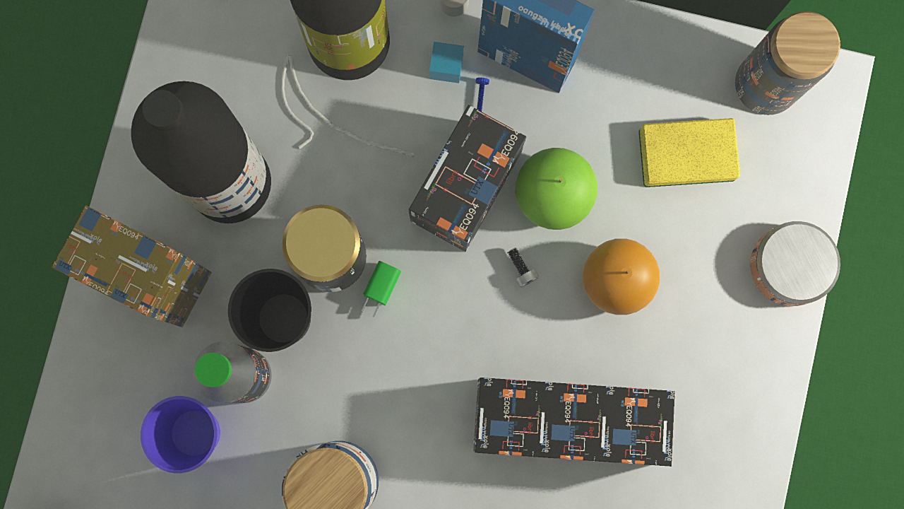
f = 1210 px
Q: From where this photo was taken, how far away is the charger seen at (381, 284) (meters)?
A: 1.23
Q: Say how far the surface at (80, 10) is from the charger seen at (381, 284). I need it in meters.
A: 1.07
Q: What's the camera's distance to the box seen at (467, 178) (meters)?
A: 1.19
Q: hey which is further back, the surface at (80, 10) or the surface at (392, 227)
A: surface at (80, 10)
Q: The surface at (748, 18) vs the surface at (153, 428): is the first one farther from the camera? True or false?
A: True.
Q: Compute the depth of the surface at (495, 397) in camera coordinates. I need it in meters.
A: 1.17
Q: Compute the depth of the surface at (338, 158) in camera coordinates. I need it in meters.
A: 1.27
